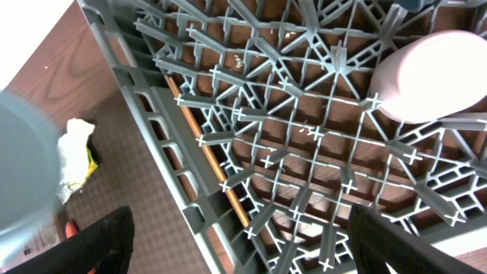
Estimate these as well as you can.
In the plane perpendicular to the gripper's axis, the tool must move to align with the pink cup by 5.2 inches to the right and 1.5 inches up.
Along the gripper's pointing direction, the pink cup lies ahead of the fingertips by 4.2 inches.
